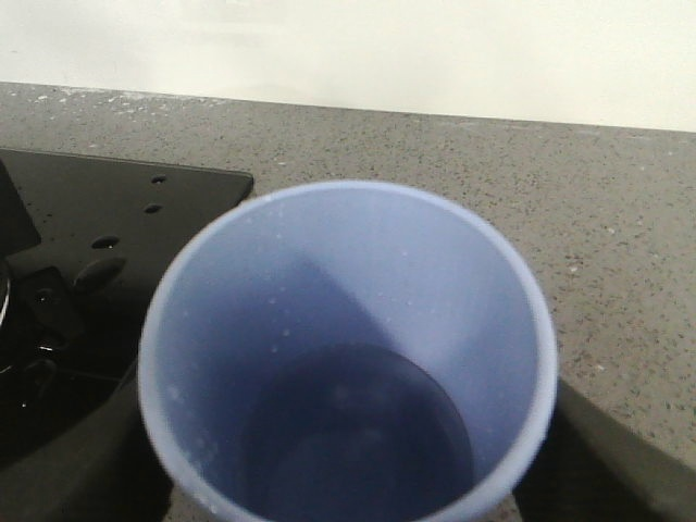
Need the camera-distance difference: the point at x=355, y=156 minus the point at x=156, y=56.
-2.2 in.
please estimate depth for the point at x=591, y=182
12.7 in.
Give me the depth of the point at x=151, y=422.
3.0 in.
